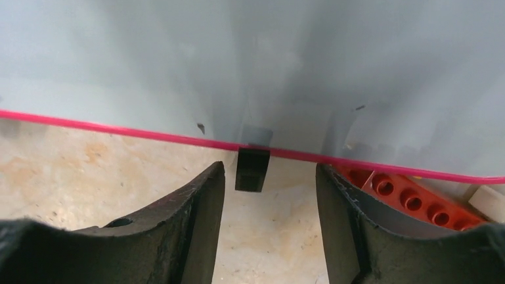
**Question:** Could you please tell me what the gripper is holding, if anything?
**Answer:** The gripper doesn't appear to be holding anything.

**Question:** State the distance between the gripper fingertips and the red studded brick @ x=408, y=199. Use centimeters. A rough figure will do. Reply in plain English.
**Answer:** The red studded brick @ x=408, y=199 is 8 centimetres away.

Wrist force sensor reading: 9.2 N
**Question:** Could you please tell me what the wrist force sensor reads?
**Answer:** It reads 9.2 N.

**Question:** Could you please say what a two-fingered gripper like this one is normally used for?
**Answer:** Grasping and moving objects.

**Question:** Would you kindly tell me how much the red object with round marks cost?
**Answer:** Sorry, I can't tell its price.

